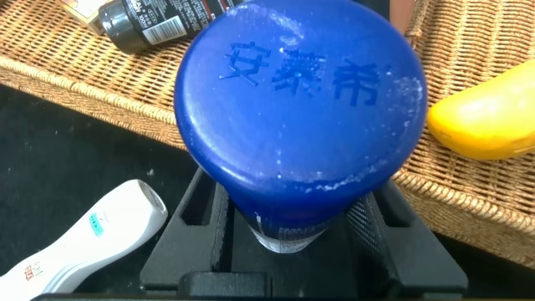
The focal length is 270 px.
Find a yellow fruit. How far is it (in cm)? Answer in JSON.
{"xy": [489, 117], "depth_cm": 17.3}
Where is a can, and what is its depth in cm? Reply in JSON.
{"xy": [297, 109], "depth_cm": 5.7}
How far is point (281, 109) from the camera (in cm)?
5.8
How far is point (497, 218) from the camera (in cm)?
13.3
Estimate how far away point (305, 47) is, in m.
0.062
